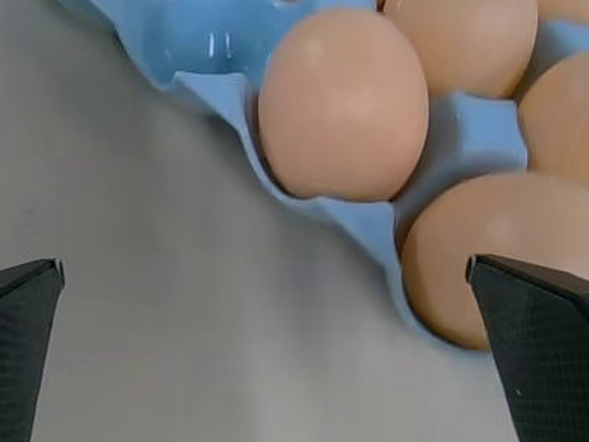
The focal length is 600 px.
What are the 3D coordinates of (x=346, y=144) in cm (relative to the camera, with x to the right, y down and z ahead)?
(1.2, -1.8, 14.3)

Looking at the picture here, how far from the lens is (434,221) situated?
0.143 meters

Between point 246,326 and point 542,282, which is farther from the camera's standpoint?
point 246,326

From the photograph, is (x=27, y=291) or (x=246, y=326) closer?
(x=27, y=291)

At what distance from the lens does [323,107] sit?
0.461ft

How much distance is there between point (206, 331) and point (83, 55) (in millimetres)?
109

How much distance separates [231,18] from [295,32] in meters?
0.042

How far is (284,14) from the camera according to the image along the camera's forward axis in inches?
7.02

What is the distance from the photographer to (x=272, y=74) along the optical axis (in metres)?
0.147

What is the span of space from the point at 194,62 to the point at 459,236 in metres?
0.093

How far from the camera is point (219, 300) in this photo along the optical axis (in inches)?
6.00

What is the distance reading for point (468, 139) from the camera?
156 mm

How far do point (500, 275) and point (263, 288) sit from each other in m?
0.073

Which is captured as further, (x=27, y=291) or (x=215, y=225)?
(x=215, y=225)

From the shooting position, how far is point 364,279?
0.163 m

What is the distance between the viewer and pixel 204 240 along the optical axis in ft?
0.531

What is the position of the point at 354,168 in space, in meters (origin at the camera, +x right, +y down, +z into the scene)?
(0.014, -0.013, 0.145)

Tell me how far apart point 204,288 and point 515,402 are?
0.277ft

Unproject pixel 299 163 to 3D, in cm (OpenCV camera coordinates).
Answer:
(0.1, -1.4, 14.5)

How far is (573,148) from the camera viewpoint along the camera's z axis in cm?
15.0

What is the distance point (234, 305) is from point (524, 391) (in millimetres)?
81
